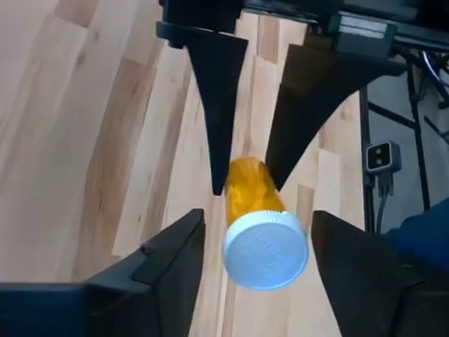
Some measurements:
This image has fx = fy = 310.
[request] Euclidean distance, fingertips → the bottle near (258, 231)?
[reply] approx. 0.012m
